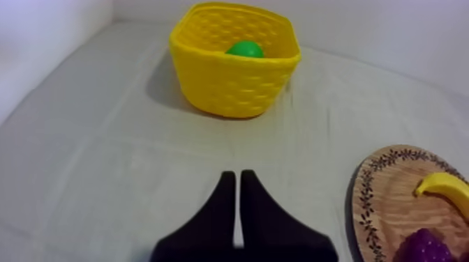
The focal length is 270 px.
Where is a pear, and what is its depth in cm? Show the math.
Pixel: (244, 49)
Opposite edges: (231, 47), (262, 50)
Span in the image = √((262 − 231)² + (50 − 47)²) = 31 px
Real span ≈ 5.8 cm
Depth = focal length × real span ÷ span in the image = 270 × 5.8 ÷ 31 = 50.5 cm
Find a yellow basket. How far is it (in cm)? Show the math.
Pixel: (230, 87)
Opposite edges: (169, 48), (293, 72)
Span in the image = √((293 − 169)² + (72 − 48)²) = 126 px
Real span ≈ 17.9 cm
Depth = focal length × real span ÷ span in the image = 270 × 17.9 ÷ 126 = 38.4 cm
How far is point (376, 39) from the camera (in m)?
0.61
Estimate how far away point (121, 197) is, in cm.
31.0
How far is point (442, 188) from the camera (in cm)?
34.0
